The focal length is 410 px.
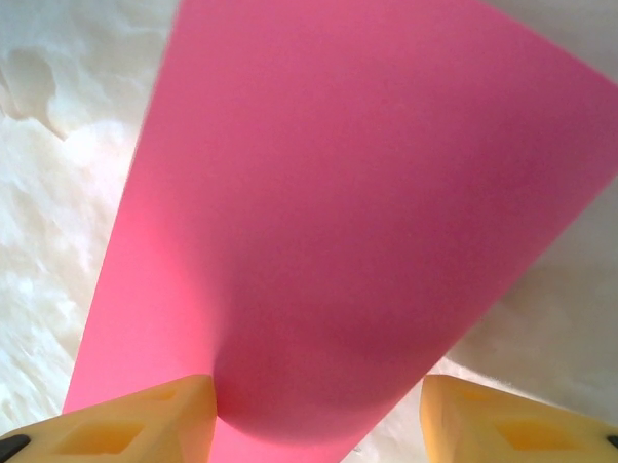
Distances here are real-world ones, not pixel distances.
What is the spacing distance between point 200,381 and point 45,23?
0.125 meters

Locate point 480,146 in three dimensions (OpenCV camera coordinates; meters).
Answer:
(0.026, -0.013, 0.062)

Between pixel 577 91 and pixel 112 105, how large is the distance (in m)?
0.125

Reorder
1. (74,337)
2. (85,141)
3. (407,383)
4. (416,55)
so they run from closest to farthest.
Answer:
(416,55) < (407,383) < (85,141) < (74,337)

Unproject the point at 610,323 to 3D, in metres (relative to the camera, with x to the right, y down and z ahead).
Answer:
(0.063, 0.019, 0.081)

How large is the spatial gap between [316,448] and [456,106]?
0.084m

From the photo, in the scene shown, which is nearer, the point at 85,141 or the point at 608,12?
the point at 608,12

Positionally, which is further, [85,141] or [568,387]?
[85,141]

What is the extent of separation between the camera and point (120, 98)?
126 mm

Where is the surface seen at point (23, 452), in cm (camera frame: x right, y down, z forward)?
(-4.3, 3.3, 6.0)

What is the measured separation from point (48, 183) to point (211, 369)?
0.358ft

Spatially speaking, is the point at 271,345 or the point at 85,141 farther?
the point at 85,141

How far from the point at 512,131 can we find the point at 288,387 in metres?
0.068

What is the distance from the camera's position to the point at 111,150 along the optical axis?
13.5 centimetres

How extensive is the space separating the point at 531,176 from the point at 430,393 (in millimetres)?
50

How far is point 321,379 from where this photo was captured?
8.6 centimetres

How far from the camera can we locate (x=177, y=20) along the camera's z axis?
0.354 ft

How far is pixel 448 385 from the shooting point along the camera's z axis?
0.263 feet

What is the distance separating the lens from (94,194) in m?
0.146

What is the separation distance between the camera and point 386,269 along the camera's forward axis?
0.073 m

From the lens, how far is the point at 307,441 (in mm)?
97

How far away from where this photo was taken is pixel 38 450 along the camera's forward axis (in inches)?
2.37

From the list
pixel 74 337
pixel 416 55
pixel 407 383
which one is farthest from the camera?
pixel 74 337
